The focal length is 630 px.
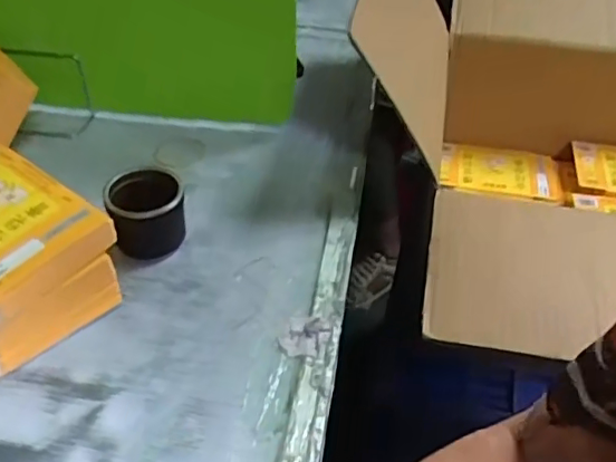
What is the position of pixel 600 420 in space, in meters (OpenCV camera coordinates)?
(0.127, 0.082, 0.274)

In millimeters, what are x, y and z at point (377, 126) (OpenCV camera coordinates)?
(110, -165, 995)

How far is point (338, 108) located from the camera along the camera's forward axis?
764 mm

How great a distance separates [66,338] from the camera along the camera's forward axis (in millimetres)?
483

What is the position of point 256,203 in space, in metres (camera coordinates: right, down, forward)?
(-0.051, -0.027, 0.616)

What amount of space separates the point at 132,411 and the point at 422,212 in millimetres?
930

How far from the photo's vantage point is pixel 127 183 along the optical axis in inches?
21.41

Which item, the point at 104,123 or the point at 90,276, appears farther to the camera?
the point at 104,123

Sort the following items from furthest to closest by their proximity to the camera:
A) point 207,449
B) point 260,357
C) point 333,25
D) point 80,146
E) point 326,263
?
point 333,25, point 80,146, point 326,263, point 260,357, point 207,449

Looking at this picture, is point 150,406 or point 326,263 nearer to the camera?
point 150,406

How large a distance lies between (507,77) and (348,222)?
341 mm

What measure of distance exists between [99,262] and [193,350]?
9.9 cm

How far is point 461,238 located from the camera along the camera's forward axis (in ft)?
1.81

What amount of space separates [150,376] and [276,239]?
17.6 centimetres

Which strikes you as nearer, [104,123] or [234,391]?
[234,391]

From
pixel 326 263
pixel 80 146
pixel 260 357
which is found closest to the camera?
pixel 260 357

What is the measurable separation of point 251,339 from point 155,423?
95 mm

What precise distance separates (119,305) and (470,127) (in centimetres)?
56.9

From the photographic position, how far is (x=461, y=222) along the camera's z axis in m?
0.55

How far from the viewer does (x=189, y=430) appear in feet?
1.43

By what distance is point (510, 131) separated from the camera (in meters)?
0.87

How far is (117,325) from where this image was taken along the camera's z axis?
0.50 meters

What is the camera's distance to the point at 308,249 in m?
0.56
